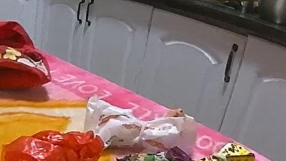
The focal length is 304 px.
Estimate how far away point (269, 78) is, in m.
0.826
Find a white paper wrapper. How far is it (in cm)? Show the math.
Pixel: (138, 126)
Edge pixels: (85, 118), (194, 140)
Size in pixels = sqrt((194 - 85)**2 + (140 - 118)**2) = 111 px
Actual size ~ 15.2 cm
Depth = focal length * actual size / size in pixels = 304 * 15.2 / 111 = 41.6 cm
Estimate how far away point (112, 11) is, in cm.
126.6
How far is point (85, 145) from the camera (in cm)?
31.8
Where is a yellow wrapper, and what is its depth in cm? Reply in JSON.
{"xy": [227, 160], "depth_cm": 39.0}
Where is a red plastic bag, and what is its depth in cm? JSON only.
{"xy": [47, 158], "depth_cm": 27.8}
